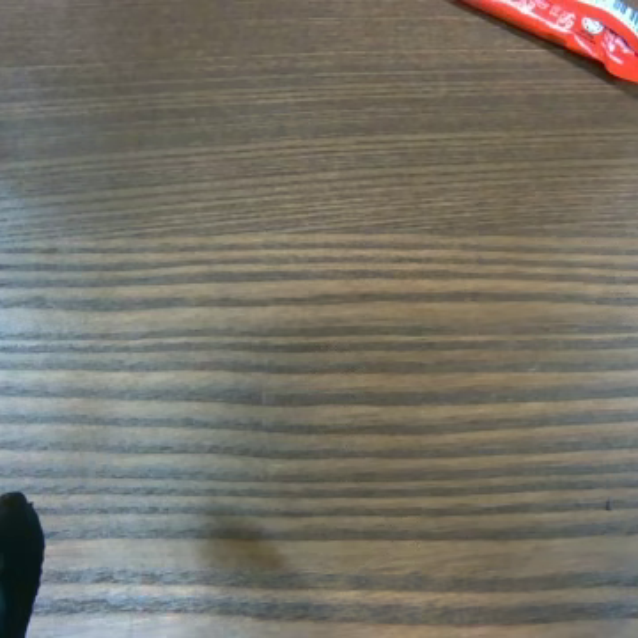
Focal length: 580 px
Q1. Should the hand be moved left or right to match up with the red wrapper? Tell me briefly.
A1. From what I can see, right.

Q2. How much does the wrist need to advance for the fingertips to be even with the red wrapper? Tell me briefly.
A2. Close to 0.160 m.

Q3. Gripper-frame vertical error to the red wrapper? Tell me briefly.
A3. Around 0.076 m up, I think.

